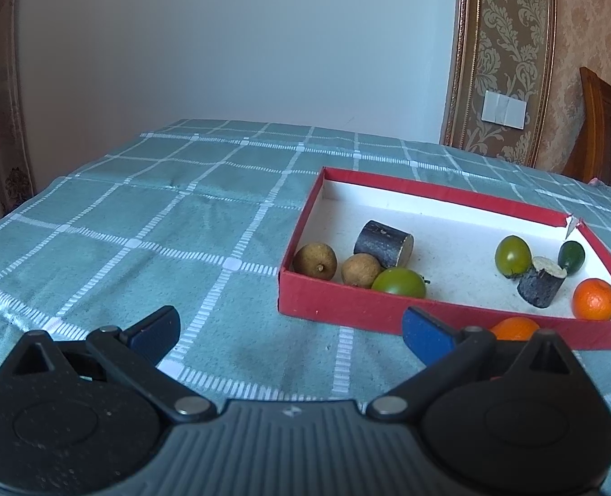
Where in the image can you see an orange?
(594, 298)

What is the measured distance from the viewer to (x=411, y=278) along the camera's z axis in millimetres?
194

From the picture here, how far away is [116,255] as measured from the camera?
0.238m

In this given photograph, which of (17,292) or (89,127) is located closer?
(17,292)

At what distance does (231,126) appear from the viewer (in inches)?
24.69

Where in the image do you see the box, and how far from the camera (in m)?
(442, 189), 0.329 m

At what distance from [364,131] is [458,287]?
2.284 ft

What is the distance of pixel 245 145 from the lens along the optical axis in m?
0.510

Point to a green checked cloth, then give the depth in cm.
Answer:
[143, 230], 27.4 cm

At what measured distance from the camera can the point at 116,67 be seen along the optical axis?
0.683 metres

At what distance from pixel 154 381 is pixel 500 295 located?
0.253 metres

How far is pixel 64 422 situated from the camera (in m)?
0.046

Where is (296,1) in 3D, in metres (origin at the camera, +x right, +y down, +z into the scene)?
(-0.016, -0.598, 0.662)

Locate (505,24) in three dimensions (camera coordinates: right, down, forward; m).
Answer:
(0.573, -0.611, 0.663)

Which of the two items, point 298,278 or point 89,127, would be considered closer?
point 298,278

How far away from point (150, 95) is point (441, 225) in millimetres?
774

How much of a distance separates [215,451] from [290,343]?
0.460ft

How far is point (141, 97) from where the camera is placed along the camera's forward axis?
74.0 centimetres

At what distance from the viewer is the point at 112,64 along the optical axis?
26.61 inches

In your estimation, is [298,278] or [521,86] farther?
[521,86]
